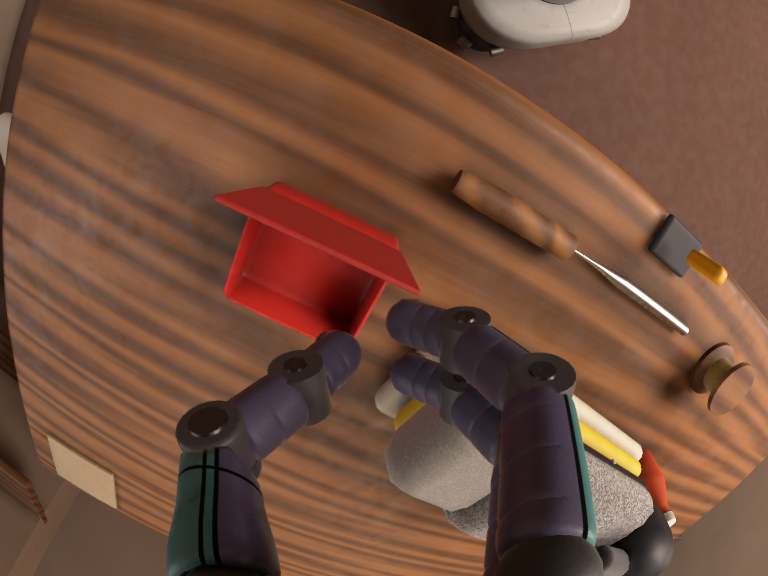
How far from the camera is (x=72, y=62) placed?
0.28 meters

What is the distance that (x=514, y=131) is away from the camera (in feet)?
1.04

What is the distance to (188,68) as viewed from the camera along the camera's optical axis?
293mm

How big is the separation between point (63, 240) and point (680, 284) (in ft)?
2.48

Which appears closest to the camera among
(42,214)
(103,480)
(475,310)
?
(475,310)

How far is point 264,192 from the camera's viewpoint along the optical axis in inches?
10.55

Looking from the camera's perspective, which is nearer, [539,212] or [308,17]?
[308,17]

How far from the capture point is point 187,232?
0.36 m

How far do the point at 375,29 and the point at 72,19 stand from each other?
33.9 centimetres

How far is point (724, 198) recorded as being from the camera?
1021mm

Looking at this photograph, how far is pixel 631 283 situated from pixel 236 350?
44.9 cm

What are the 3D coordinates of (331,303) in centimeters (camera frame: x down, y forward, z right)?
(1.6, 39.4, -5.3)

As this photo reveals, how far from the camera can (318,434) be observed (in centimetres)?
48.4

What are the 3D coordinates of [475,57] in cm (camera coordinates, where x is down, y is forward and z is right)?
(-61.8, 90.4, 24.5)

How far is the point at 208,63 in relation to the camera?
292 millimetres

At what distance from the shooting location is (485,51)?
83.9cm

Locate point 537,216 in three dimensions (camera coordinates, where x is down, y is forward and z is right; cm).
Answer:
(-6.4, 32.7, 13.7)

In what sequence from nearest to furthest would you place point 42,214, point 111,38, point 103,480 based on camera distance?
1. point 111,38
2. point 42,214
3. point 103,480

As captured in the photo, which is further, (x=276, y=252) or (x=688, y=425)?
(x=688, y=425)

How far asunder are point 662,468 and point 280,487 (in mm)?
674

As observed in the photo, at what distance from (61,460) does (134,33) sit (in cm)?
81.4

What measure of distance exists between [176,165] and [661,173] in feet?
4.32

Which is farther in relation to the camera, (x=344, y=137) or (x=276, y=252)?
(x=276, y=252)
